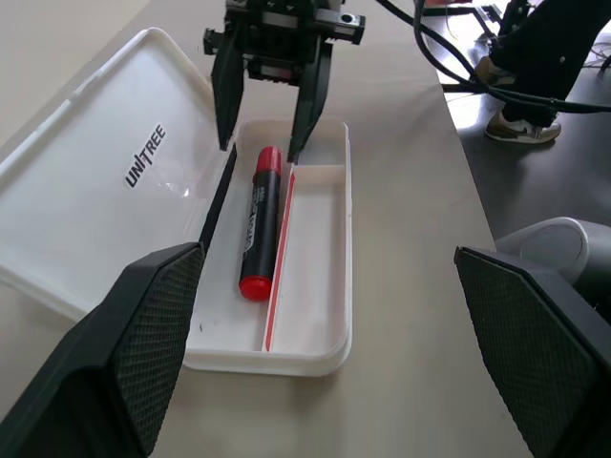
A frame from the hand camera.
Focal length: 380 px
What's the camera depth reading for the spot at 588,265 (centimeters)? Roughly is fine. Say it as you would aloud. Answer: thirty-two centimetres
From the viewpoint of this shot, is the spot at 349,326 under 8.3 centimetres away? Answer: no
What's the depth to the spot at 547,318 (centimeters)? Roughly is fine. Say it as you would aloud. Answer: seven centimetres
How far into the scene is the spot at 160,39, counting from the camera (centimeters)? Roughly is fine. Say it as you would aloud. Answer: twenty-five centimetres
What's the distance from my viewpoint to the spot at 82,278 (centimeters)? Roughly is fine. Say it as you would aloud. Answer: eighteen centimetres
How far off is the spot at 267,268 from whoever took this picture (centimeters)? Roughly is fine. Say it as you would aloud. Answer: twenty-two centimetres
How much distance lies between the spot at 130,80 and the spot at 267,268, point to point (centimeters)? Roughly is fine. Say it as you would aloud. Answer: fourteen centimetres
